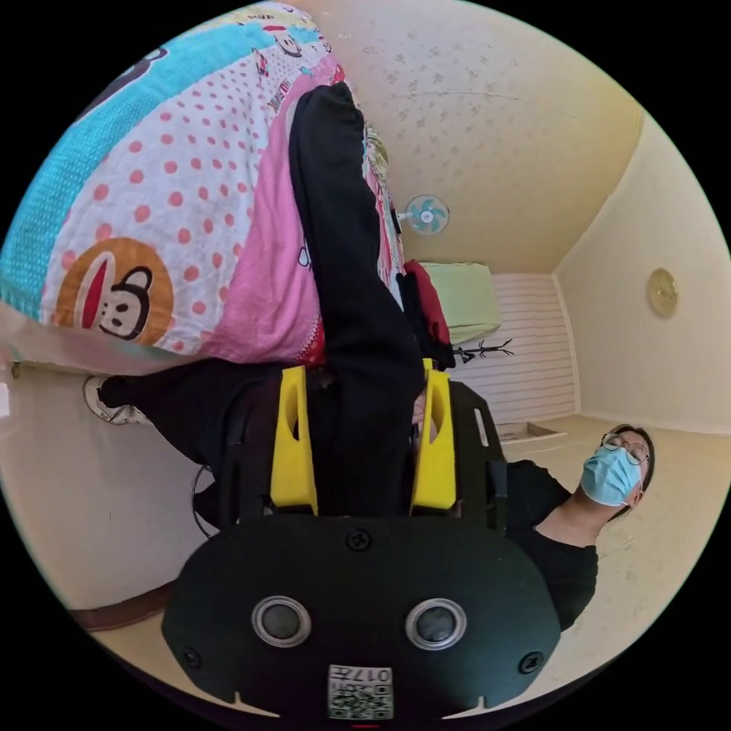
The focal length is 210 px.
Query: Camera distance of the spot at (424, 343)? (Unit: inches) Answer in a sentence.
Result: From the viewpoint of this photo, the spot at (424, 343) is 36.5 in away.
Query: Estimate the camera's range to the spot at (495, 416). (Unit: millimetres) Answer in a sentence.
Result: Along the camera's viewing axis, the spot at (495, 416) is 2520 mm out.
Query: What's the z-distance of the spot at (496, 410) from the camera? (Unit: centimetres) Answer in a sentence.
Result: The distance between the lens and the spot at (496, 410) is 257.9 cm.
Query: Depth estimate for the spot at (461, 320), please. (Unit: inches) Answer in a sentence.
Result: The spot at (461, 320) has a depth from the camera of 96.7 in.
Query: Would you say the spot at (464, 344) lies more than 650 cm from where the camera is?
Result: Nope.
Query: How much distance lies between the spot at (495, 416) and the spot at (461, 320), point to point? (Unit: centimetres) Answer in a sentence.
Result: The distance separating the spot at (495, 416) and the spot at (461, 320) is roughly 131.4 cm.
